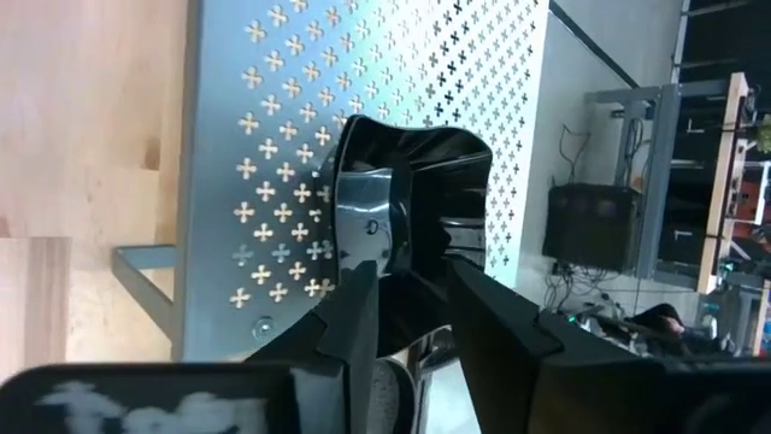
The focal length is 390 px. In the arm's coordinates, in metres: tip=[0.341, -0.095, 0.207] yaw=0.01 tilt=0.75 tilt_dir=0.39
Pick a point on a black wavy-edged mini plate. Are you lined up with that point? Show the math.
Black wavy-edged mini plate: pixel (415, 181)
Going straight down, the gripper lands at: (298, 248)
Error right in the picture ≈ 0.044 m
Error up in the picture ≈ 0.027 m
Picture right, in the arm's axes = (cos(yaw), sin(yaw)) = (cos(0.01), sin(0.01)) = (1.000, 0.010)
Picture up, in the arm's axes = (-sin(yaw), cos(yaw)) = (-0.010, 1.000)
Move = error right × picture right + error up × picture up = 0.044 × (1.000, 0.010) + 0.027 × (-0.010, 1.000) = (0.044, 0.027) m
Target = tip + move = (0.341, -0.095) + (0.044, 0.027) = (0.385, -0.068) m
Length of the move = √(0.044² + 0.027²) = 0.052 m
Lined up (within 0.02 m)? 0.052 ≥ 0.02, so no
